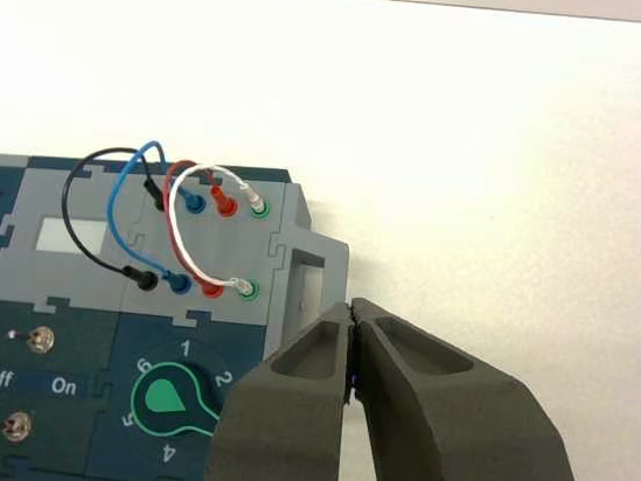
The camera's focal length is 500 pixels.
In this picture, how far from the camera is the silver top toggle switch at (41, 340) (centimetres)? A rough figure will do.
Around 33 centimetres.
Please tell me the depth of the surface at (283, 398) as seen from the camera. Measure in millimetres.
Looks like 79 millimetres.
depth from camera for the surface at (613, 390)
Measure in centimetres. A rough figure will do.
Around 34 centimetres.
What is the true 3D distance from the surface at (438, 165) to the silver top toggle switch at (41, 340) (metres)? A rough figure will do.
Best guess: 0.31 metres.
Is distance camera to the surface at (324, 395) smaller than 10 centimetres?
yep
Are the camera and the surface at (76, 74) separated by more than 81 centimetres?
nope
